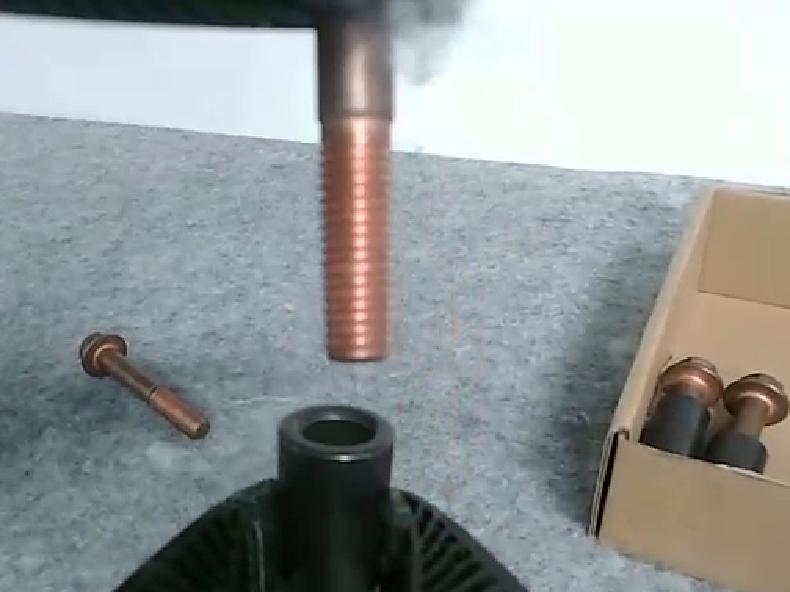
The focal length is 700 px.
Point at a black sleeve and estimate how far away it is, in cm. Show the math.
Position in the image: (333, 533)
Endpoints: (275, 516), (389, 527)
Size in pixels = sqrt((389 - 275)^2 + (527 - 516)^2) = 115 px
Actual size: about 1.9 cm
Distance from the camera = focal length * actual size / size in pixels = 700 * 1.9 / 115 = 11.6 cm
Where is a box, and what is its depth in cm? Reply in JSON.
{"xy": [665, 500], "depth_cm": 19.3}
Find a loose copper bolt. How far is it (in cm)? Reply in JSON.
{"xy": [143, 386], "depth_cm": 27.9}
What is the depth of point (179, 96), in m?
0.51
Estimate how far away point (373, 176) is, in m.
0.09
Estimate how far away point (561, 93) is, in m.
0.41
